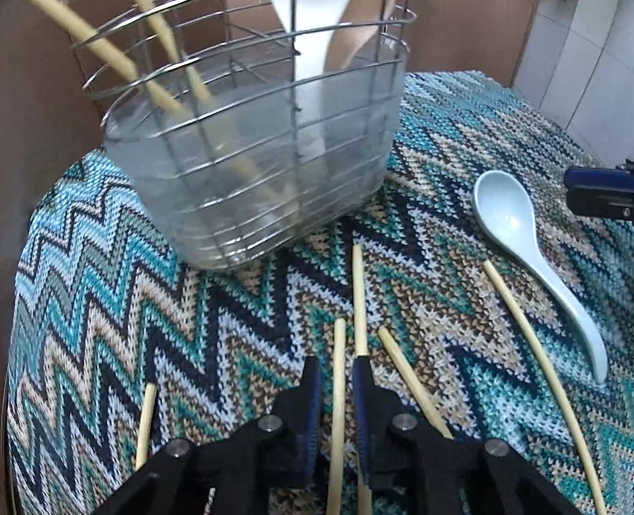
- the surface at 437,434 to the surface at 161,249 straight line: 17.6 centimetres.
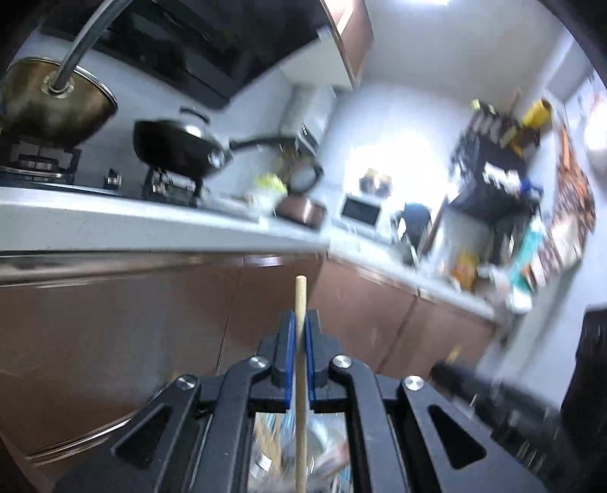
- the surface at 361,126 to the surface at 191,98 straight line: 124.3 centimetres.
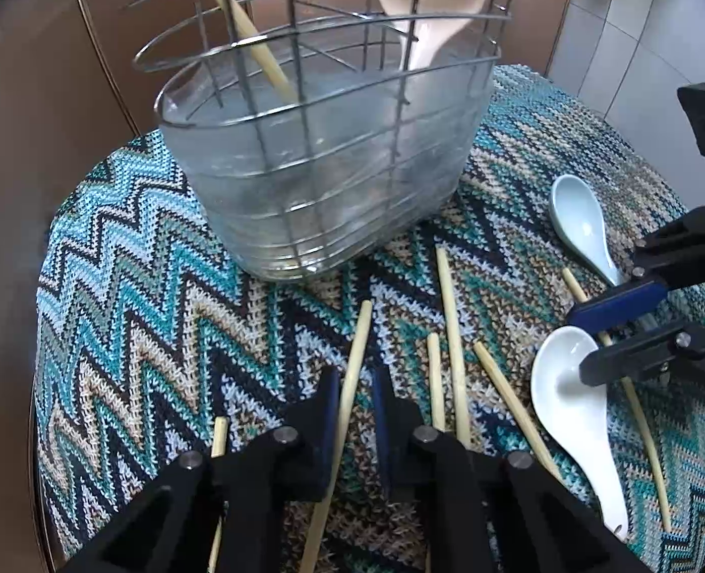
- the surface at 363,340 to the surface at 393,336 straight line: 1.4 centimetres.
